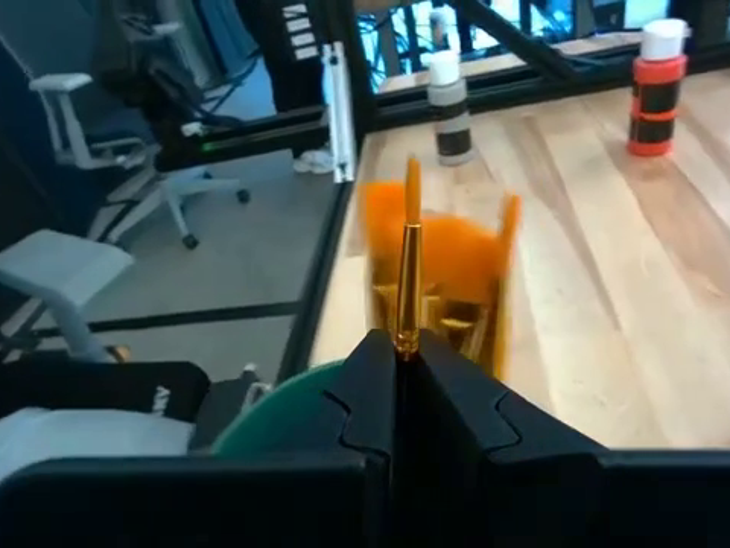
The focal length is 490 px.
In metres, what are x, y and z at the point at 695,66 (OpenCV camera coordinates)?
(0.338, -0.212, 0.498)

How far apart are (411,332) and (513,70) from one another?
56.0cm

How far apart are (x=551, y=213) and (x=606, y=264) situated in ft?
0.228

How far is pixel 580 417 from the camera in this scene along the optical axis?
0.245 metres

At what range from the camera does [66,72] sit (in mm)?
2057

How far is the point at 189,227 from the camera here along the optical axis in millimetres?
2284

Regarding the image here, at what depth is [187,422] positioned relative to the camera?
0.617 m

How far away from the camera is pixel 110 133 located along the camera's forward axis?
77.27 inches

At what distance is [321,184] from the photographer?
90.11 inches

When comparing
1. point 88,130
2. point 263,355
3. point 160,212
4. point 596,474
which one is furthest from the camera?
point 160,212

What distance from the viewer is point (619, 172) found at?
399 mm

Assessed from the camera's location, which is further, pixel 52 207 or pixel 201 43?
pixel 201 43

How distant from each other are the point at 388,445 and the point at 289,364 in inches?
10.46

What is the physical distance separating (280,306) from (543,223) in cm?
137.0

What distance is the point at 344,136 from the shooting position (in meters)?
0.507

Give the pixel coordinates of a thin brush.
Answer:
(408,259)

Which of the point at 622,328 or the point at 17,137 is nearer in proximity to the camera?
the point at 622,328

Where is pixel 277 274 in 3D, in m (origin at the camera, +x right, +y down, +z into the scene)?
(-0.323, 0.002, 1.827)
